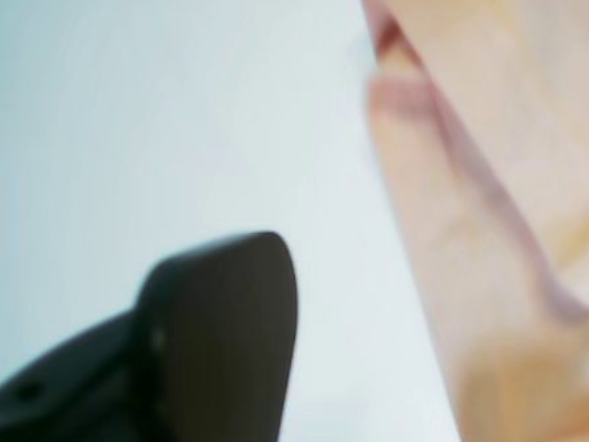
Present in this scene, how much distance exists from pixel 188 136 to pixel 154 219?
0.113 feet

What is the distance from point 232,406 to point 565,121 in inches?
4.43

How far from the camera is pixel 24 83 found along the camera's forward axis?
1.237ft

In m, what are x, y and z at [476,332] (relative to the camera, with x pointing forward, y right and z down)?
(0.183, 0.046, 0.028)

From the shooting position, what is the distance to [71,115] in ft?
1.132

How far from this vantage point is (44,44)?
0.364 m

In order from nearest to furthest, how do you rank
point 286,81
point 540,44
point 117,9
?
point 540,44, point 286,81, point 117,9

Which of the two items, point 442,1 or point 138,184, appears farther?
point 138,184

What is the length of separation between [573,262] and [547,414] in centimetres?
3.8

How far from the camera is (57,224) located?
35.0cm

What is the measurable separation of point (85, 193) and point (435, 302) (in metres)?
0.184

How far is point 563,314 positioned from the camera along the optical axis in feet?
0.534

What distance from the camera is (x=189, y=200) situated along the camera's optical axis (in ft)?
0.922

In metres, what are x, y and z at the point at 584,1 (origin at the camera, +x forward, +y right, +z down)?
(0.166, 0.067, -0.052)

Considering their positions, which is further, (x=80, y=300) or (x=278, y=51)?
(x=80, y=300)

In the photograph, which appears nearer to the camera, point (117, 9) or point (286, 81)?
point (286, 81)

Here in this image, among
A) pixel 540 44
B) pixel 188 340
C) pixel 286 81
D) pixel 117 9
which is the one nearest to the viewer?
pixel 188 340

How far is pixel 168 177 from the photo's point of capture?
29.1cm

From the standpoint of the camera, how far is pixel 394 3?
211 mm

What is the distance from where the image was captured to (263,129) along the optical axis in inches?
9.94

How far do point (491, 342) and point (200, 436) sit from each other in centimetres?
11.0

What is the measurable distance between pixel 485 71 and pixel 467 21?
0.048 feet

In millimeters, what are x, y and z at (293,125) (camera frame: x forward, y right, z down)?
(242, 1, -29)
